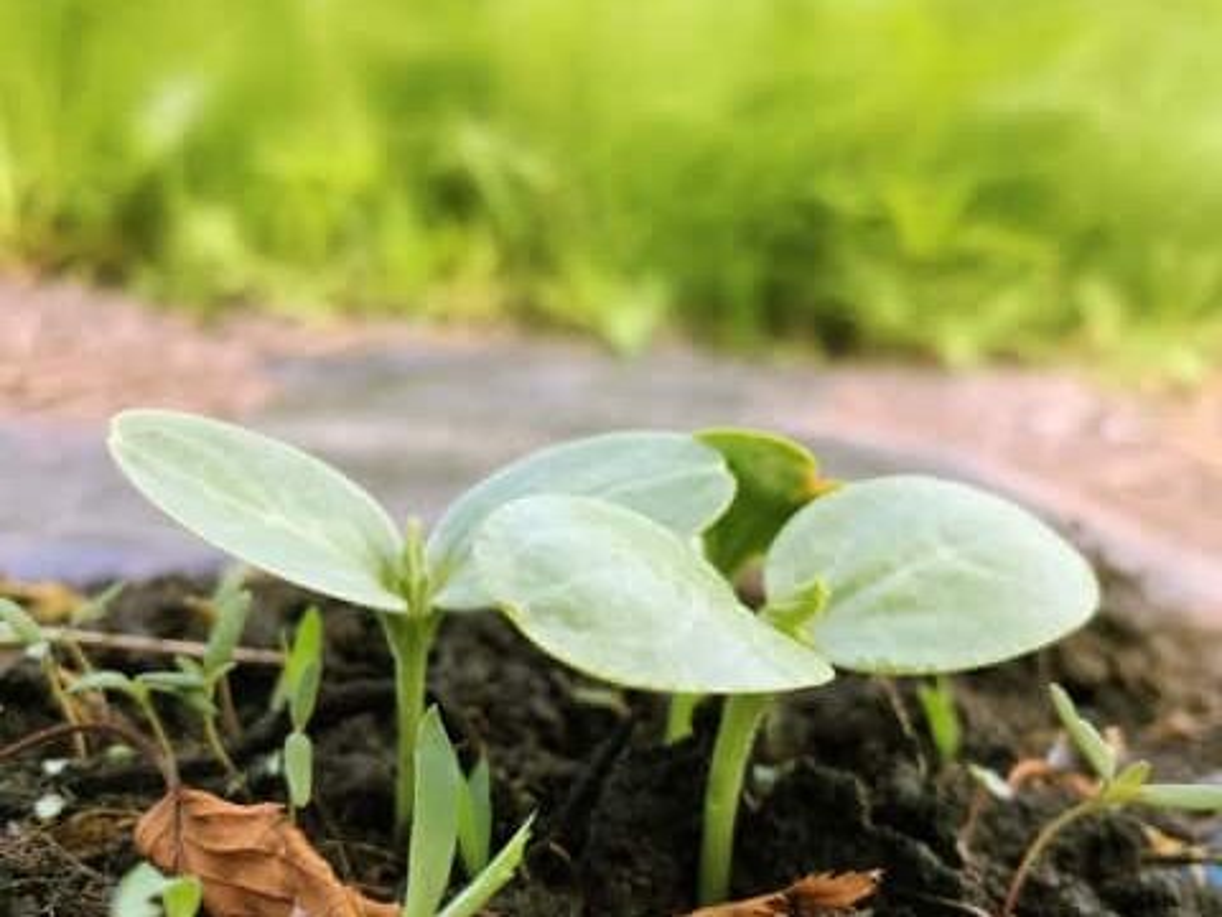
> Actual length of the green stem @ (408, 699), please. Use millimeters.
26 mm
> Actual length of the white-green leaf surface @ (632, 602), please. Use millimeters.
39 mm
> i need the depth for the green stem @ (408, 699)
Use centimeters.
31.3 cm
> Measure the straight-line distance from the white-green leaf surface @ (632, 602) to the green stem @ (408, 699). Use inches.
2.0 in
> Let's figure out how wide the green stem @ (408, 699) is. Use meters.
0.003 m
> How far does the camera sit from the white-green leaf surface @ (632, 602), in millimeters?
273 mm
